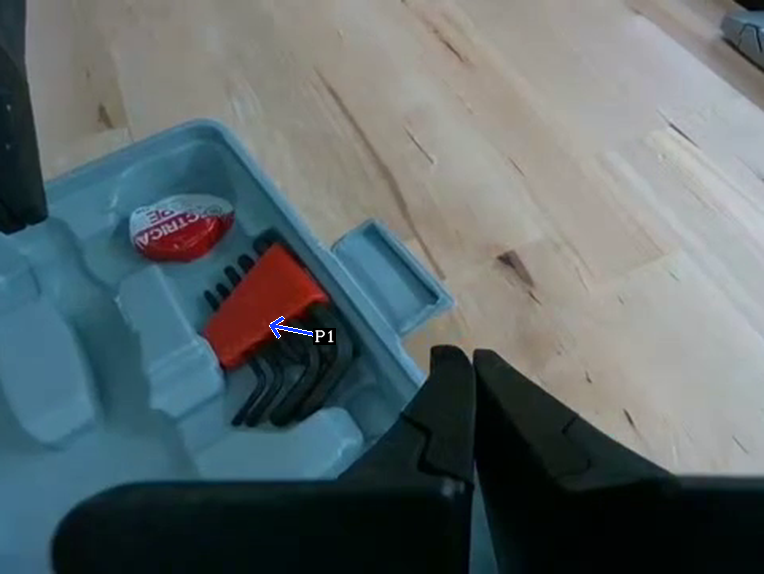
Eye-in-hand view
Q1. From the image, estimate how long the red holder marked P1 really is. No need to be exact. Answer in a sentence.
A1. It's about 4 cm long.

